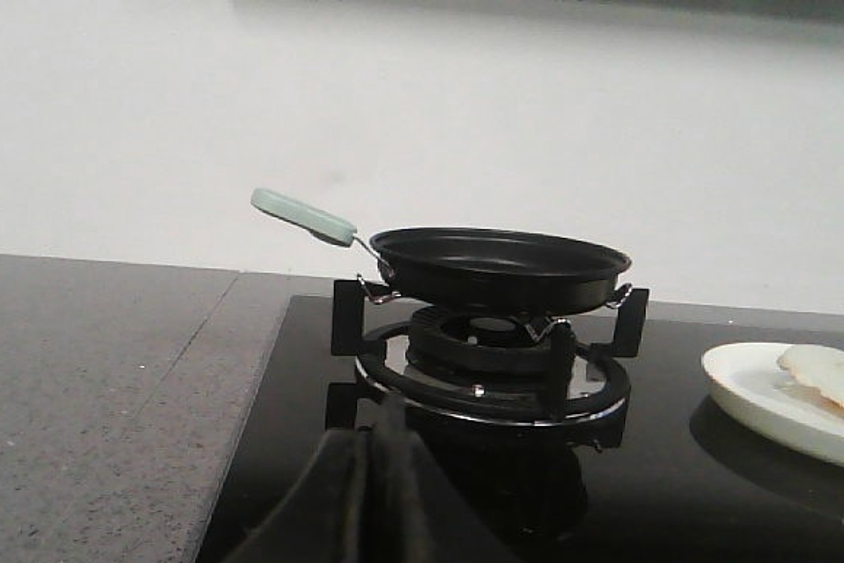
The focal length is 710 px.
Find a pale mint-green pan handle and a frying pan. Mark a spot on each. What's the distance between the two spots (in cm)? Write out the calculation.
Pale mint-green pan handle: at (327, 226), depth ~ 40.7 cm
Frying pan: at (422, 269), depth ~ 39.9 cm
Offset in the image plane ~ 5.9 cm
Depth offset = 40.7 - 39.9 = 0.8 cm
Straight-line distance = sqrt(offset in the image plane**2 + depth offset**2) = sqrt(5.9**2 + 0.8**2) = 6.0 cm
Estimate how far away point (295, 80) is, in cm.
67.7
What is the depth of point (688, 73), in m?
0.687
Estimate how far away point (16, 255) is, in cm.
71.5
